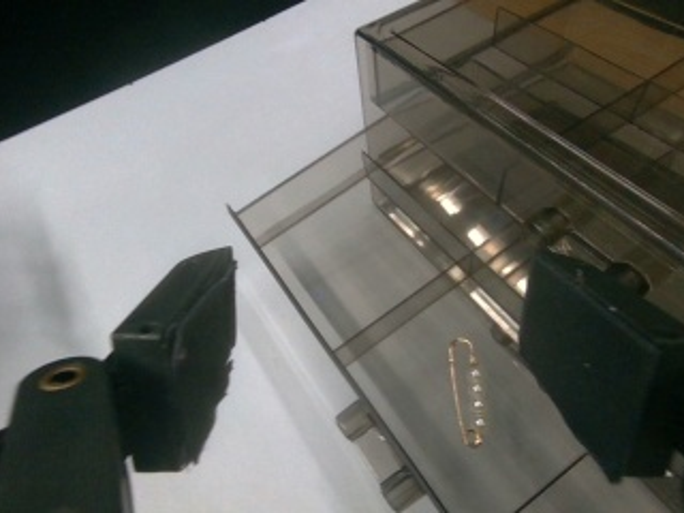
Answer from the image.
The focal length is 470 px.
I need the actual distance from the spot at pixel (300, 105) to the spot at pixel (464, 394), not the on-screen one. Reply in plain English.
It's about 8.7 inches.
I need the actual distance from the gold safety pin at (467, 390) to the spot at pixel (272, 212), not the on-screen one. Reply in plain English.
It's about 4.5 inches.
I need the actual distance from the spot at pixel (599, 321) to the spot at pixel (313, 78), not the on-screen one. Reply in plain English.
It's about 12.1 inches.
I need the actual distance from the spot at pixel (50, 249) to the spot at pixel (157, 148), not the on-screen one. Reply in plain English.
It's about 3.7 inches.
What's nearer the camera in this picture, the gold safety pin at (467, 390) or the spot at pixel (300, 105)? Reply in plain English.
The gold safety pin at (467, 390).
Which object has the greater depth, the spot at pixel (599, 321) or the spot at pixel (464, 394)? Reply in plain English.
It's the spot at pixel (464, 394).
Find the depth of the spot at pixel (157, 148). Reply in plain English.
The spot at pixel (157, 148) sits about 12.5 inches away.
